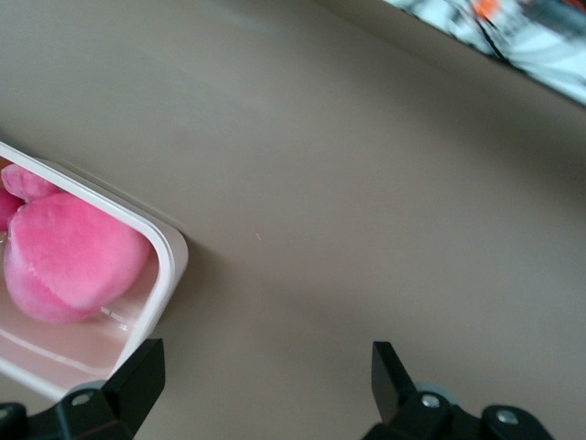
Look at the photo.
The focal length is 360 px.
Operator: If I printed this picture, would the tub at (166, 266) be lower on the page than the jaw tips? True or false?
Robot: false
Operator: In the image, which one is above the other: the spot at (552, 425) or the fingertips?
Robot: the fingertips
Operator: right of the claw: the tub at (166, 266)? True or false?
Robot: false
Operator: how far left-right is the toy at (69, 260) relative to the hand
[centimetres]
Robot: left by 26.8 cm
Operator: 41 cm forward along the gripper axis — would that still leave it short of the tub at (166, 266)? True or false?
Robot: false
